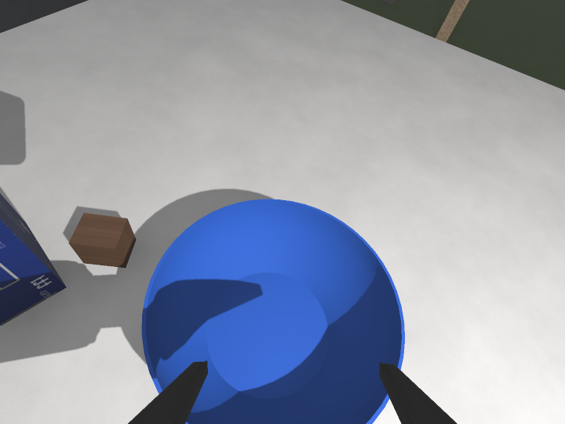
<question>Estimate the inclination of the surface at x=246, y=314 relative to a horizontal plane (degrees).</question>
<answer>0</answer>
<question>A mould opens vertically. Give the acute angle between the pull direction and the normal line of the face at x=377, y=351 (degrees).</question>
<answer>66</answer>
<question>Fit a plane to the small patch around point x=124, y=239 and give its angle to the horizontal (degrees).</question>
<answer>90</answer>
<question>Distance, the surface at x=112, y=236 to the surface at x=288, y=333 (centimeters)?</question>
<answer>13.1</answer>
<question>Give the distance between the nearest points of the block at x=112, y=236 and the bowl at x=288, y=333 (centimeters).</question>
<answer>4.4</answer>
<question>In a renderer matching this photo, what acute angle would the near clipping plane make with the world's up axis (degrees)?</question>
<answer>54</answer>
